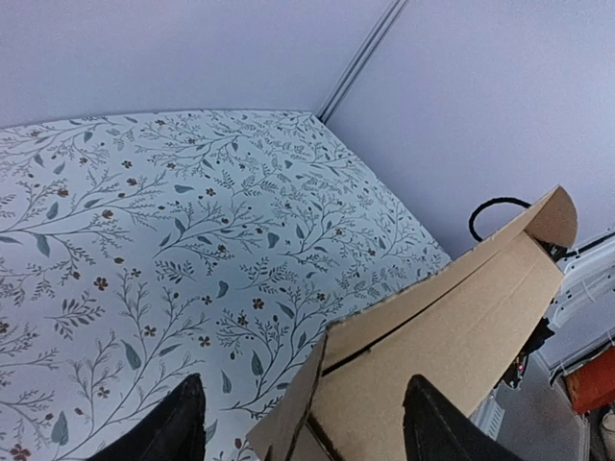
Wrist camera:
Q: Distance of the surface at <225, 246> from camera < 0.3 metres?
A: No
Q: How far from the camera would you say the surface at <199, 131> is? I need it in metres. Round it.
A: ~0.60 metres
Q: If I'm looking through this camera, how far away is the surface at <581, 260>? I need it in metres. Round it.
A: ~0.38 metres
Q: In terms of depth, which comes first from the camera: the surface at <153, 15> or the surface at <539, 415>?
A: The surface at <153, 15>
